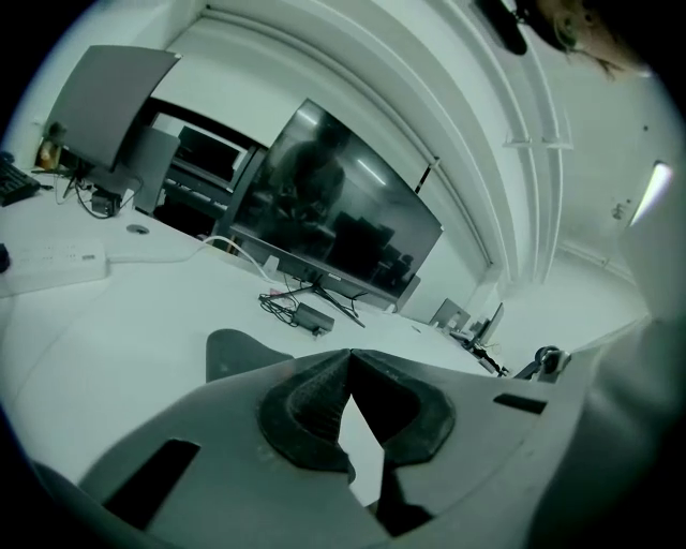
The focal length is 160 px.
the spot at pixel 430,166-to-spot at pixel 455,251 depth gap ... 0.431 m
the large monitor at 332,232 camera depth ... 0.413 m
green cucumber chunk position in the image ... can't see any green cucumber chunk
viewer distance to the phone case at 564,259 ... no phone case in this image
